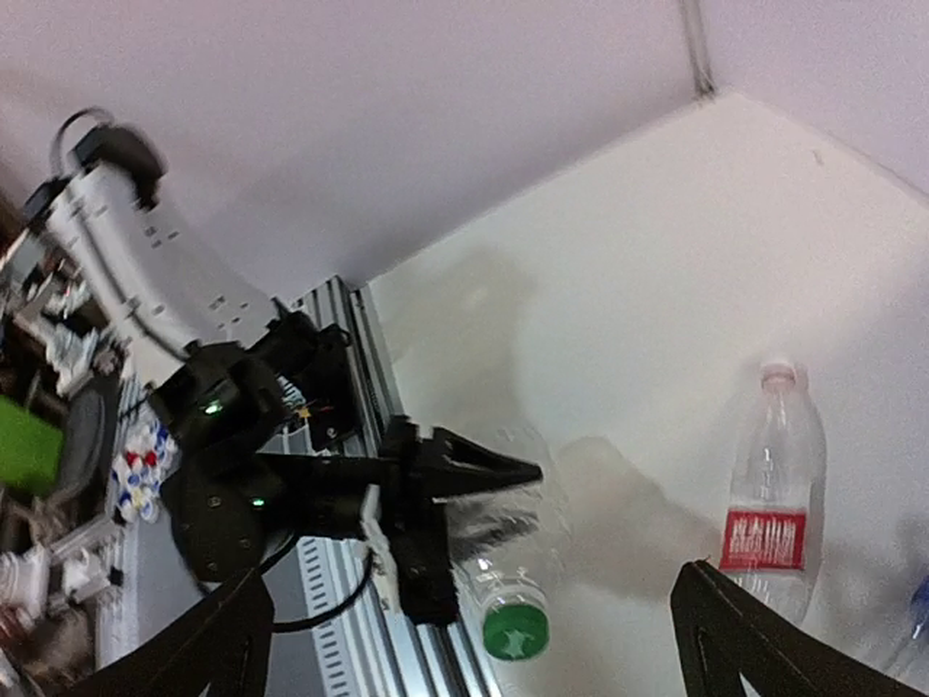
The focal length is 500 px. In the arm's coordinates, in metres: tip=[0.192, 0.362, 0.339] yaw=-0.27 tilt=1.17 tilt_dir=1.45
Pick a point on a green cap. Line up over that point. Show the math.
Green cap: at (514, 628)
Spot straight below the gripper: (610, 666)
Error right in the image ~ -0.022 m
Error up in the image ~ 0.012 m
Image right, in the arm's axes = (cos(yaw), sin(yaw)) = (cos(-0.27), sin(-0.27)) = (0.964, -0.267)
Image up, in the arm's axes = (-sin(yaw), cos(yaw)) = (0.267, 0.964)
Move = error right * image right + error up * image up = -0.022 * (0.964, -0.267) + 0.012 * (0.267, 0.964) = (-0.018, 0.017) m
Target = tip + move = (0.192, 0.362) + (-0.018, 0.017) = (0.174, 0.379) m
Length of the move = sqrt((-0.018)**2 + 0.017**2) = 0.025 m
Lined up before moving (within 0.02 m)? 0.025 >= 0.02, so no
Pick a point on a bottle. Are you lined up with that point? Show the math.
Bottle: at (772, 537)
Spot straight below the gripper: (610, 666)
Error right in the image ~ 0.134 m
Error up in the image ~ 0.061 m
Image right, in the arm's axes = (cos(yaw), sin(yaw)) = (cos(-0.27), sin(-0.27)) = (0.964, -0.267)
Image up, in the arm's axes = (-sin(yaw), cos(yaw)) = (0.267, 0.964)
Move = error right * image right + error up * image up = 0.134 * (0.964, -0.267) + 0.061 * (0.267, 0.964) = (0.145, 0.023) m
Target = tip + move = (0.192, 0.362) + (0.145, 0.023) = (0.337, 0.385) m
Length of the move = sqrt(0.145**2 + 0.023**2) = 0.147 m
Lined up (within 0.02 m)? 0.147 >= 0.02, so no
